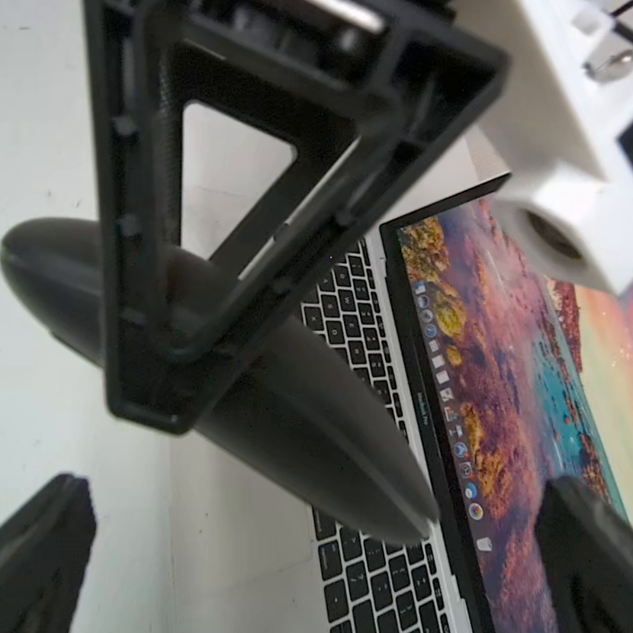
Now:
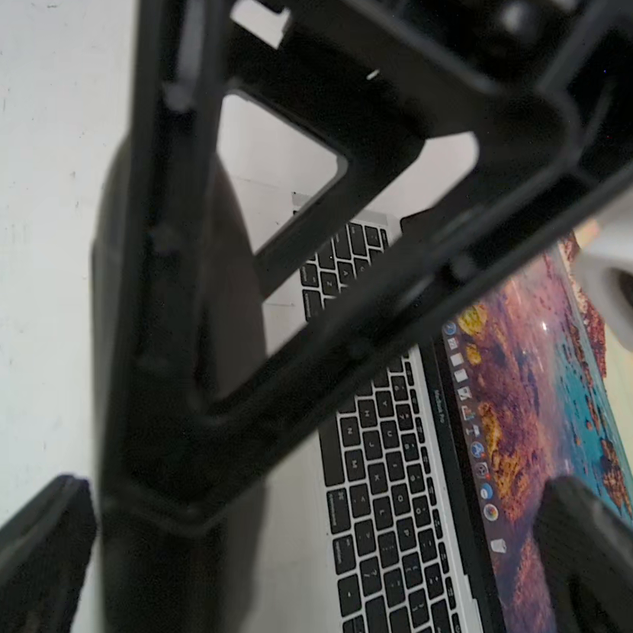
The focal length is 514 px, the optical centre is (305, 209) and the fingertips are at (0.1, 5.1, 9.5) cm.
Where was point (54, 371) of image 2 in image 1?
[32, 390]
